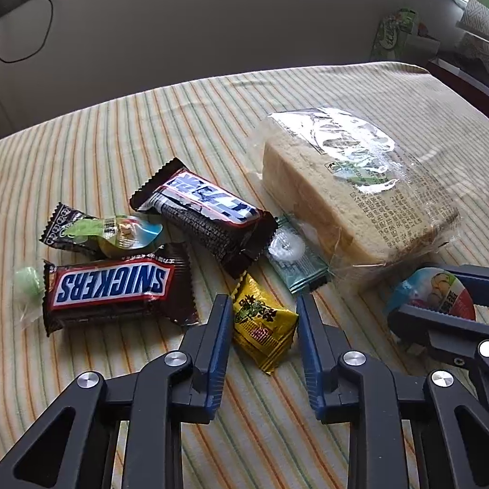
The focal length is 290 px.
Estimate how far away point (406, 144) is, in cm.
23.0
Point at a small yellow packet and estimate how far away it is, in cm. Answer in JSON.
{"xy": [262, 324], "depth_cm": 11.5}
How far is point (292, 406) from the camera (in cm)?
10.3
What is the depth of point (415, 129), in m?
0.25
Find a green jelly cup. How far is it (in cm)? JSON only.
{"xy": [113, 232], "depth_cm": 12.2}
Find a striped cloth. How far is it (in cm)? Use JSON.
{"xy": [103, 352], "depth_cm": 10.8}
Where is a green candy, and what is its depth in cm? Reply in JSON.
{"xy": [26, 282], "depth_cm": 11.2}
